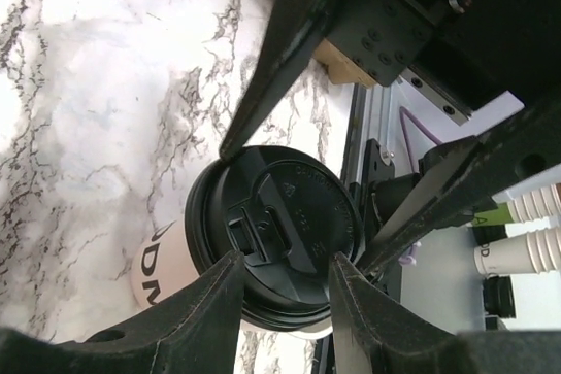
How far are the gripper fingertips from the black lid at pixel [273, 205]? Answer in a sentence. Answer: The black lid at pixel [273, 205] lies roughly 35 millimeters from the fingertips.
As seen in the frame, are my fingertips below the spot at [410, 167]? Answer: Yes.
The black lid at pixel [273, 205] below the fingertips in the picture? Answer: No.
